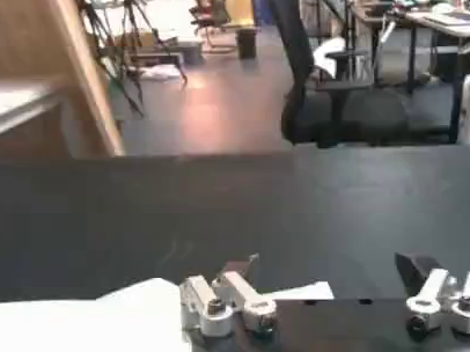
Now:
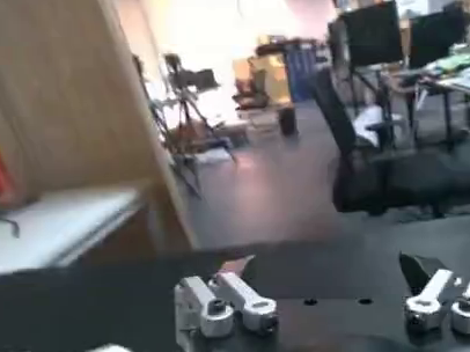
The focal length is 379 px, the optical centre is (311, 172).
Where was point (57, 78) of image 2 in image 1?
out of view
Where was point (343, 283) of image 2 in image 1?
[255, 206]
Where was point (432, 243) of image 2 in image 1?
[369, 171]
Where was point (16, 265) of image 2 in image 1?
out of view
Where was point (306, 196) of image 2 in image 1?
[256, 123]
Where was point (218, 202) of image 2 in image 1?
[162, 119]
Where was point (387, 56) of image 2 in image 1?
out of view
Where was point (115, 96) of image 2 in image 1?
out of view
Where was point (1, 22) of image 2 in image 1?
out of view
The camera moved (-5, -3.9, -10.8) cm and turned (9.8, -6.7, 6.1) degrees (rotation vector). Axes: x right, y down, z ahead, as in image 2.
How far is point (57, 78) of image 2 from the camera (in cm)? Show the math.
Match in image 1: out of view, so can't triangulate
Estimated depth ≈ 145.1 cm
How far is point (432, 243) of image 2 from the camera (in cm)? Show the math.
Match in image 1: (369, 171)
Lens distortion: small
Corrected for the turn = (369, 171) rotated by (-9.8, 6.7, -6.1) degrees = (420, 228)
Disparity in y = 228 - 243 = -15 px
Pixels from centre = 228 - 172 = 56 px
Depth = (focal length × move down - pixels from centre × move ahead) / disparity = (379 × (-3.9) - 56 × (-10.8)) / (-15) = (-1478.1 - (-604.8)) / (-15) = -873.3 / (-15) = 58.2 cm
